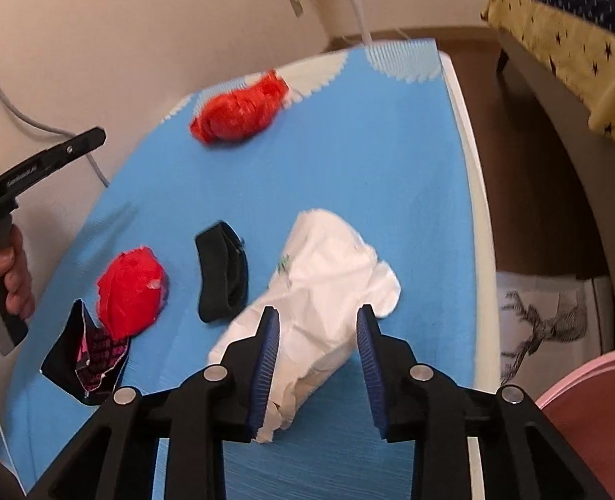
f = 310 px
From the camera's point of view, which is nearer: the spot at pixel (253, 127) or the spot at pixel (183, 412)?
1) the spot at pixel (253, 127) 2) the spot at pixel (183, 412)
2
What's the length of the vector from the spot at pixel (63, 325) to the spot at pixel (231, 390)?
1) 30.4cm 2) 51.2cm
1
I'm trying to figure out if the spot at pixel (463, 414) or the spot at pixel (74, 385) is closer to the camera. Which?
1) the spot at pixel (74, 385) 2) the spot at pixel (463, 414)
2
If I'm looking through this camera, how far away is the spot at pixel (63, 325)?
1) 44.9cm 2) 13.9cm 3) 80.6cm 4) 25.0cm
4
Please tell me the depth of the spot at pixel (231, 390) as seen from the camera.
1) 15.4cm 2) 7.5cm
2
